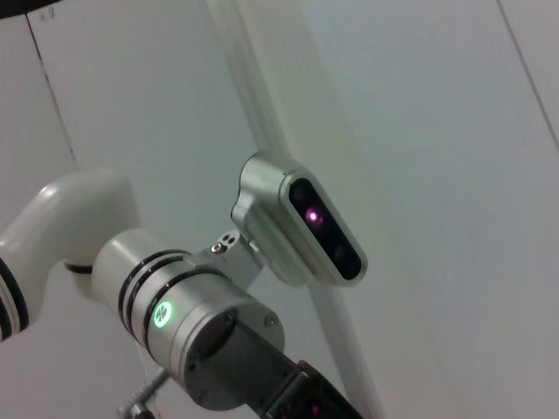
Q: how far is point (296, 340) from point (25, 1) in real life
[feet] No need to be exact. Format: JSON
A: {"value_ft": 11}
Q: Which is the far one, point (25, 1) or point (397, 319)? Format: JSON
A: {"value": "point (25, 1)"}
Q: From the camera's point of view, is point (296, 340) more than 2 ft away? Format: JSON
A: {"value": true}
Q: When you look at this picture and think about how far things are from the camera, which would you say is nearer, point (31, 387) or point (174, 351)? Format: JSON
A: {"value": "point (174, 351)"}
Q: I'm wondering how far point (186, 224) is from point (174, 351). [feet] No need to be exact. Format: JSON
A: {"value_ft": 3}
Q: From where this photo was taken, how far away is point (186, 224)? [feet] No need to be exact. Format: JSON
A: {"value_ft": 4}
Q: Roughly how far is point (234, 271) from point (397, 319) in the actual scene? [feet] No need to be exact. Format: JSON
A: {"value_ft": 2}
